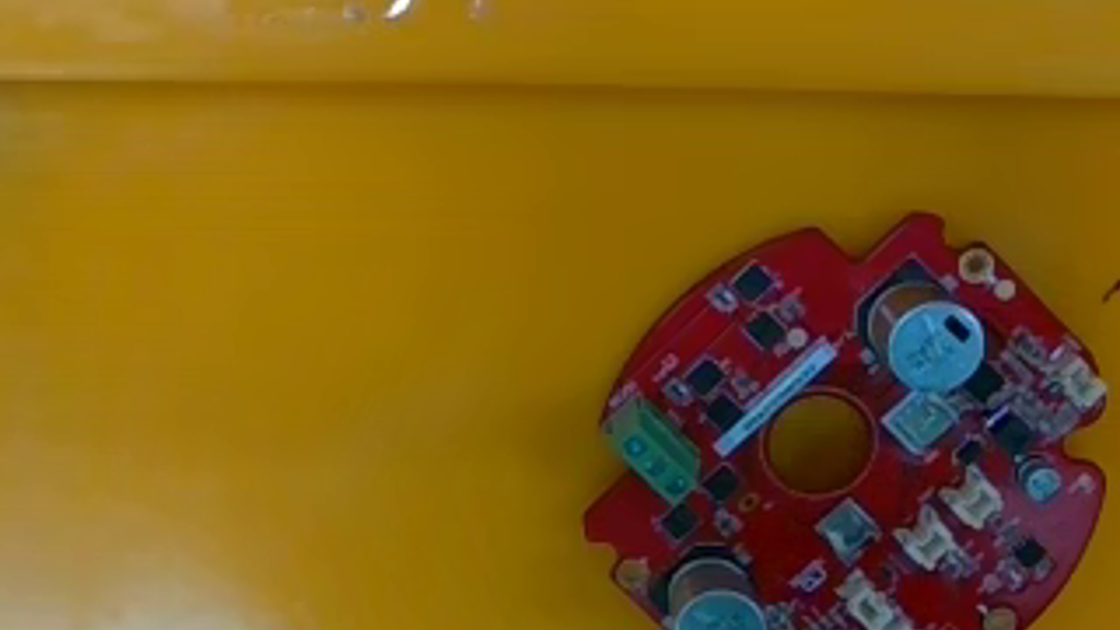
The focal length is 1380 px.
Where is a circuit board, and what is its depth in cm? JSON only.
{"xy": [960, 495], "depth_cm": 24.5}
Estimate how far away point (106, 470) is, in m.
0.26
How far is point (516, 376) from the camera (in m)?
0.25
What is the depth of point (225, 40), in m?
0.17
